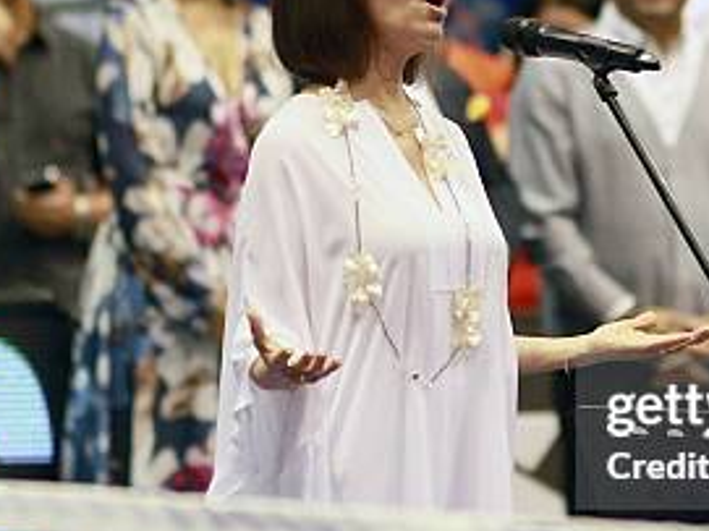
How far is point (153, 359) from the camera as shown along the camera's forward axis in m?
17.5

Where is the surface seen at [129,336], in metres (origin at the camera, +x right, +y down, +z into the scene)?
(-0.53, 0.17, 17.46)

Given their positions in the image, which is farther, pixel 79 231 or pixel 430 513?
pixel 79 231

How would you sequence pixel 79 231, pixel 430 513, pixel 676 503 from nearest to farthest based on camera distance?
pixel 430 513
pixel 676 503
pixel 79 231

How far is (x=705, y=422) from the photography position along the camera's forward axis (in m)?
13.6

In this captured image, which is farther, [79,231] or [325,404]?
[79,231]

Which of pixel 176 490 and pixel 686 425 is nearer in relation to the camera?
pixel 686 425

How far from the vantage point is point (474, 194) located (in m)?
12.6

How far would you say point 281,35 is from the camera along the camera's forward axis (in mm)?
12744

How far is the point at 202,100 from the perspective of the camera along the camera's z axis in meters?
17.4

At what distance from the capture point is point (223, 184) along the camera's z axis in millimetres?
17469

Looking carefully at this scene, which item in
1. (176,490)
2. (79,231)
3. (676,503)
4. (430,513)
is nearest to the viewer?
(430,513)

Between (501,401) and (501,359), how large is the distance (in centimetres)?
7

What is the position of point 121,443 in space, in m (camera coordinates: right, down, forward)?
(-0.55, 0.42, 17.43)

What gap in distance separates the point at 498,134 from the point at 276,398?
10.1m

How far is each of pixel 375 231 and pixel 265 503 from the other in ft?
3.38

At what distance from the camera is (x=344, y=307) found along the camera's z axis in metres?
12.3

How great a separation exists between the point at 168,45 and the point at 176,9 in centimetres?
26

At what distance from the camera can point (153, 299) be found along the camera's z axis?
17.5 m

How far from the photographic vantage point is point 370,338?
40.2ft

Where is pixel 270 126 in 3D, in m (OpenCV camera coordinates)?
(-0.14, -0.24, 12.55)

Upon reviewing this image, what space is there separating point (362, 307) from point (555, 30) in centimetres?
121

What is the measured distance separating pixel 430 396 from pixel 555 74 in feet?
26.7
